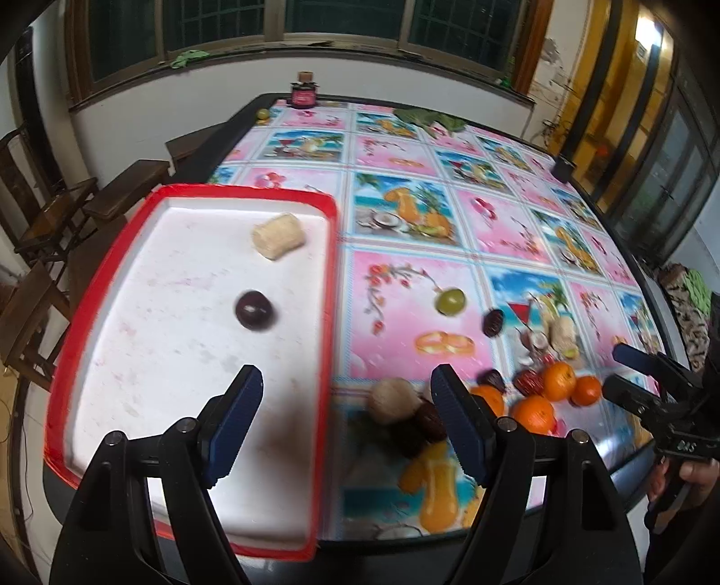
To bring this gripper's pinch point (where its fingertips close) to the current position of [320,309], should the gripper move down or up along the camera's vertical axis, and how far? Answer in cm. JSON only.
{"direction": "up", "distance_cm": 2.3}

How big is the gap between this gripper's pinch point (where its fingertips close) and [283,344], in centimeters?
8.0

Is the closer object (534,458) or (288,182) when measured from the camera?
(534,458)

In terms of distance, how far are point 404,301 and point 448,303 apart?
0.04m

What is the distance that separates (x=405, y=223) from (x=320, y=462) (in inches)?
10.04

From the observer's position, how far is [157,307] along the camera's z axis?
0.638 ft

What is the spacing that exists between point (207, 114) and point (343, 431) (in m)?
1.56

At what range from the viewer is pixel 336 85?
3.460ft

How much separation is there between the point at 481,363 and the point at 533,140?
5.673ft

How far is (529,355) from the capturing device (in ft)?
0.71

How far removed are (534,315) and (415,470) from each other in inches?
7.90

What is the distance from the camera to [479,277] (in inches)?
10.44

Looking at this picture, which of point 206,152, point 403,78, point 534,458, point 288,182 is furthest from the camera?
point 403,78

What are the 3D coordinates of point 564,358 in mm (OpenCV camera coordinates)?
(226, 66, 215)

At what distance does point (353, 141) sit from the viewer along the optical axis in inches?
16.79

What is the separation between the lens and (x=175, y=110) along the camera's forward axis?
1.03m

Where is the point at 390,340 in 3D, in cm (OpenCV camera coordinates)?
(3.5, 3.6, 21.3)

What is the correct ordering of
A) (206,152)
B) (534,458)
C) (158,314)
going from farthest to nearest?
1. (206,152)
2. (158,314)
3. (534,458)

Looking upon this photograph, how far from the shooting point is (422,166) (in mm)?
389

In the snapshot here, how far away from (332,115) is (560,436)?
649mm

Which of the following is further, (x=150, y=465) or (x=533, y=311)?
(x=533, y=311)

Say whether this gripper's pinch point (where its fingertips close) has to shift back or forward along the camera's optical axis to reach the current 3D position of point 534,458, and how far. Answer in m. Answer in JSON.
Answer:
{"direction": "back", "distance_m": 0.079}

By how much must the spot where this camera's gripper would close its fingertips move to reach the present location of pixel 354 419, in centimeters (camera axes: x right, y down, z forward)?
(0.6, 4.9, 4.4)

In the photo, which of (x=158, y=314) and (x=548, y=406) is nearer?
(x=548, y=406)

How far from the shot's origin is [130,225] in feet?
0.68

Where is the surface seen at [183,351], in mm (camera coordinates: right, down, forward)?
(-120, 42, 178)

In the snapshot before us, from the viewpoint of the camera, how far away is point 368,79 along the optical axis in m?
1.03
